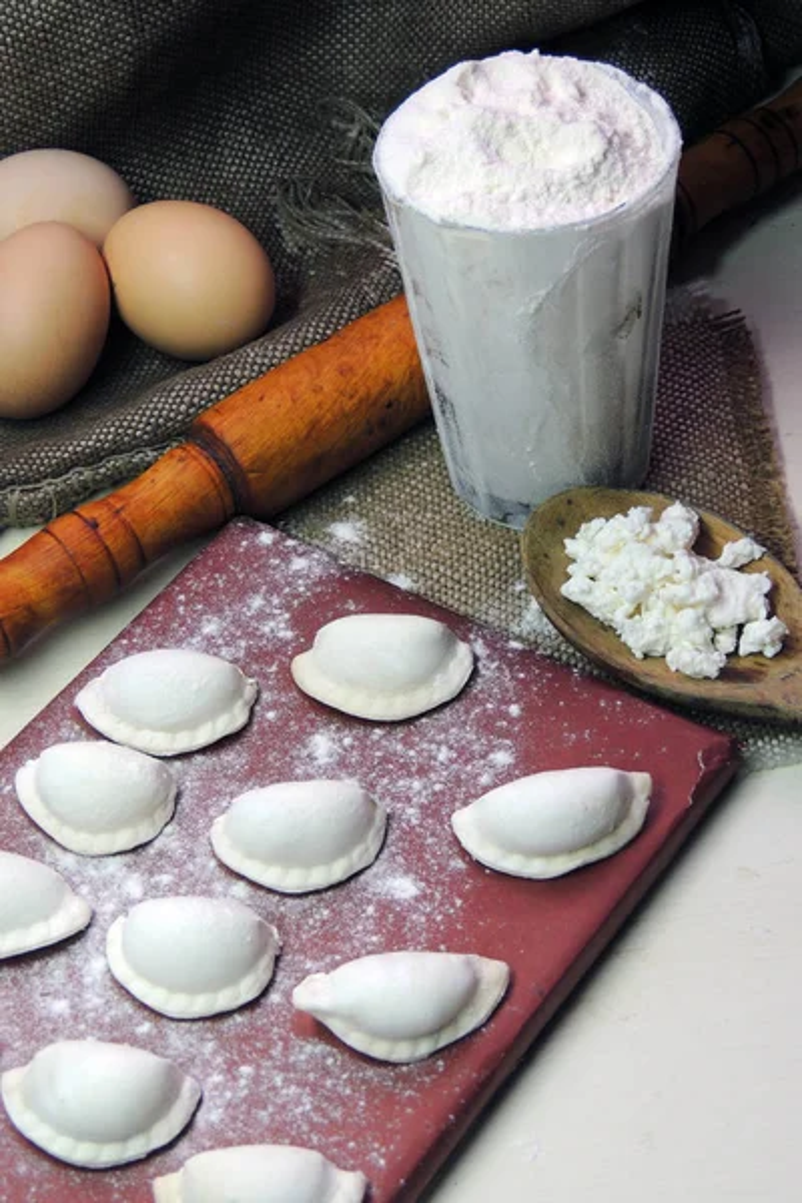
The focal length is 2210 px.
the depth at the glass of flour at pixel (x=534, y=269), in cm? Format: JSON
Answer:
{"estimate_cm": 57.3}
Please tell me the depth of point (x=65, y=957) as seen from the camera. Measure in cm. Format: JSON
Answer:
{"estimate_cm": 55.8}
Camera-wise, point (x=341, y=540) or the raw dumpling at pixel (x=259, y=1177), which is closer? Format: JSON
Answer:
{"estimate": "raw dumpling at pixel (x=259, y=1177)"}
